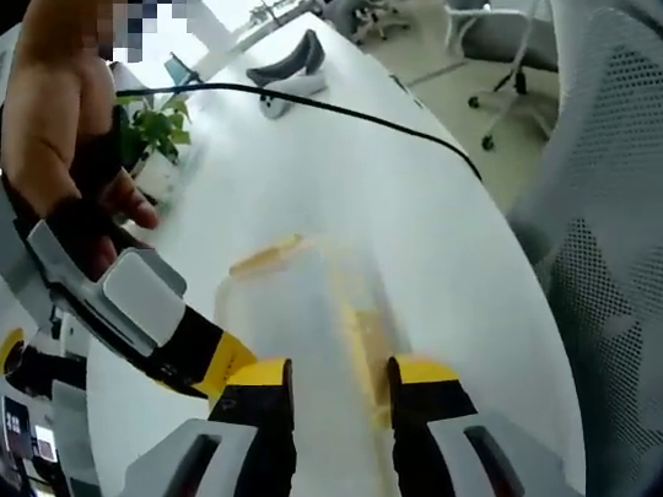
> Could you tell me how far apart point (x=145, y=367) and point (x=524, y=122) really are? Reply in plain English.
About 153.3 centimeters.
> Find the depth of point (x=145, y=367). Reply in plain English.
About 11.6 centimeters from the camera.
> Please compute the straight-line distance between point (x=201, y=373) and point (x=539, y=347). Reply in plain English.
Around 19.1 centimeters, point to point.
